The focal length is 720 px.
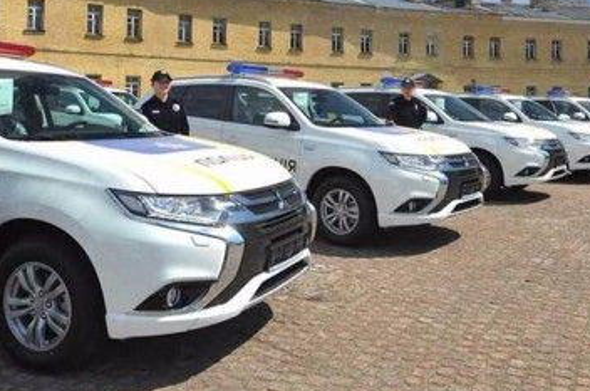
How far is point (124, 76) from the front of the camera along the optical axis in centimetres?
3827

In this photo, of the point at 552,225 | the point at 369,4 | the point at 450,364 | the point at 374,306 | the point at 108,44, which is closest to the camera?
the point at 450,364

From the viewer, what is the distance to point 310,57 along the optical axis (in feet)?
148

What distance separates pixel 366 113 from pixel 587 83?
5031cm

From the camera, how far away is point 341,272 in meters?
6.89

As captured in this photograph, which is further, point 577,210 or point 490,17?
point 490,17

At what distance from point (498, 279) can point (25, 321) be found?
437 centimetres

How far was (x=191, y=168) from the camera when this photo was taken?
4.21m

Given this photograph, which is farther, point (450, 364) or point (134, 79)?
point (134, 79)

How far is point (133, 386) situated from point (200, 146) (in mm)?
1633

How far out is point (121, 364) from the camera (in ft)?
14.1

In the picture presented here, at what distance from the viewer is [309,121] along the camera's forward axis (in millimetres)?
8410

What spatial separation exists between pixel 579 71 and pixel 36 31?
3883cm

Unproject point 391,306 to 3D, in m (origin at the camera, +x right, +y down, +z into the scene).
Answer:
(0.74, 0.86, 5.85)

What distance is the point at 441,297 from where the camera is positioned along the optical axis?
614 centimetres

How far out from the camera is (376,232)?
26.7 ft

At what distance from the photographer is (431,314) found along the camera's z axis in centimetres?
567

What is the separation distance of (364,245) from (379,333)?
302cm

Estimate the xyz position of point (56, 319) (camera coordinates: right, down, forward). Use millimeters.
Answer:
(-1354, 704, 4026)

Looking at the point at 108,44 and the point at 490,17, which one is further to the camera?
the point at 490,17

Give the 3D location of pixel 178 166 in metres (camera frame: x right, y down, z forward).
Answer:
(-0.68, -0.17, 4.17)

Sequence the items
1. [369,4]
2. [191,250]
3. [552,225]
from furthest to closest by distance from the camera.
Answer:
1. [369,4]
2. [552,225]
3. [191,250]

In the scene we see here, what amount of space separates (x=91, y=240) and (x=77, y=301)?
1.13ft
